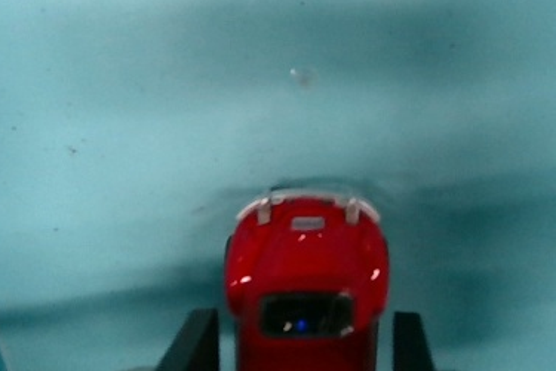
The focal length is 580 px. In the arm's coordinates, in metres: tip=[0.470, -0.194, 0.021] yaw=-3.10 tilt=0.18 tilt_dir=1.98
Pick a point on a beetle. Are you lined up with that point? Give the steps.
Beetle: pixel (304, 347)
Where the gripper would land: (308, 344)
Offset right in the image ≈ -0.001 m
Offset up in the image ≈ 0.012 m
Image right, in the arm's axes = (cos(yaw), sin(yaw)) = (cos(-3.10), sin(-3.10)) = (-0.999, -0.042)
Image up, in the arm's axes = (-sin(yaw), cos(yaw)) = (0.042, -0.999)
Move = offset right · image right + offset up · image up = -0.001 · (-0.999, -0.042) + 0.012 · (0.042, -0.999) = (0.002, -0.012) m
Target = tip + move = (0.470, -0.194) + (0.002, -0.012) = (0.472, -0.206) m
Length of the move = √(0.002² + (-0.012)²) = 0.012 m
Lined up (within 0.02 m)? 0.012 < 0.02, so yes
